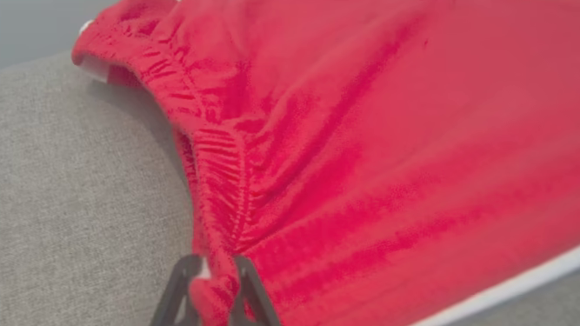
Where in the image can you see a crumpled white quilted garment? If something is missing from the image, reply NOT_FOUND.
NOT_FOUND
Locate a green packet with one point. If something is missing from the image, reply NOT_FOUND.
NOT_FOUND
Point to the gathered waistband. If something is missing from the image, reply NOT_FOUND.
(210,191)
